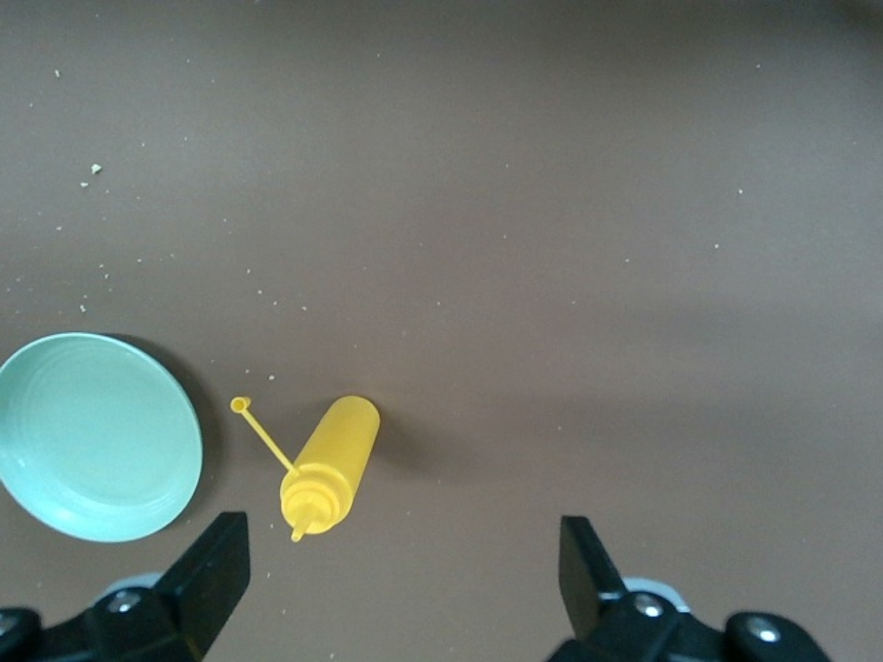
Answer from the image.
> How far does the arm still need to advance before the fingertips are even with the yellow plastic squeeze bottle at (320, 483) (cm)?
15.9 cm
> Side offset from my fingertips to the yellow plastic squeeze bottle at (320, 483) (cm)?
6.4 cm left
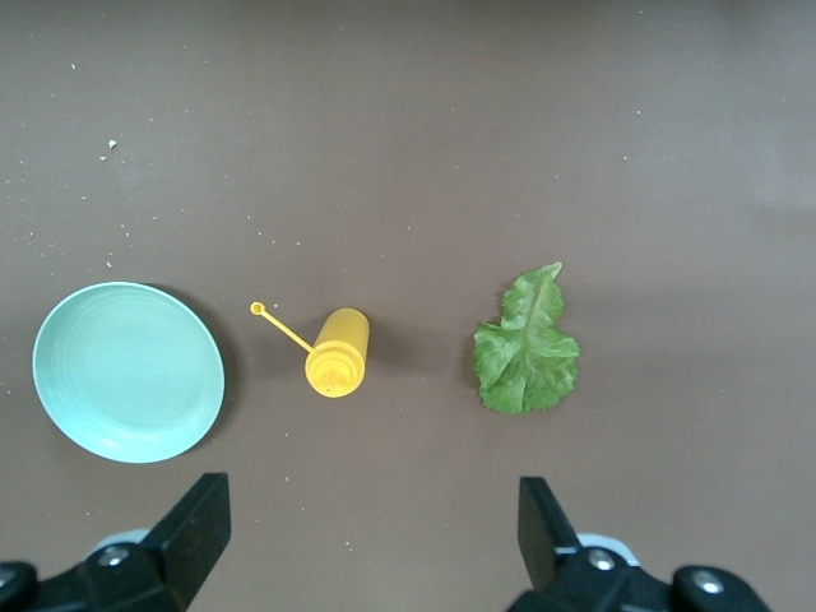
> How far does the arm still need to advance before the fingertips are even with the green lettuce leaf at (525, 360) (cm)?
36.3 cm
> Side offset from my fingertips to the green lettuce leaf at (525, 360) (cm)?
13.7 cm right
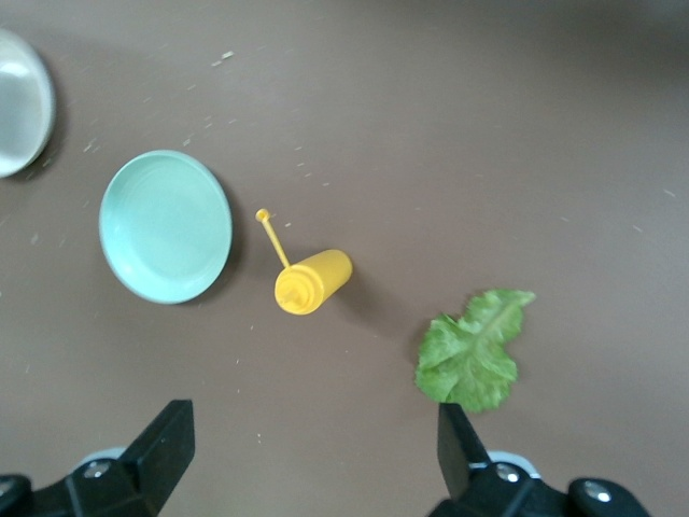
> How far does the arm still need to advance before the fingertips are even with the yellow squeeze bottle at (307, 282) (cm)?
21.3 cm
> Side offset from my fingertips to the yellow squeeze bottle at (307, 282) (cm)?
2.3 cm left
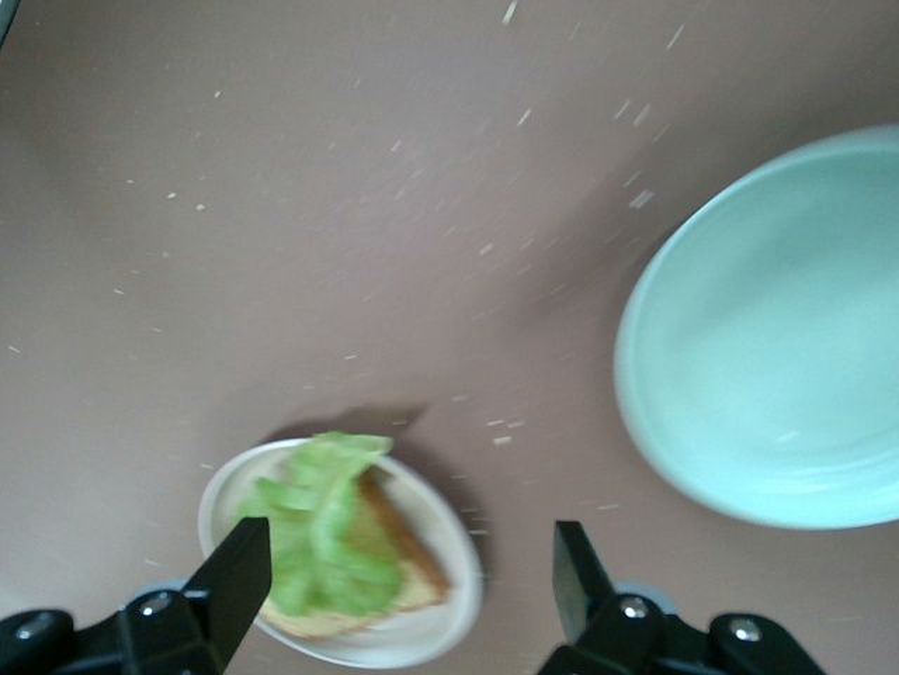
> How far does the arm still need to advance before the fingertips are even with the lettuce leaf at (335, 558) (cm)?
20.3 cm
> Side offset from my fingertips to the lettuce leaf at (335, 558) (cm)?
7.0 cm left
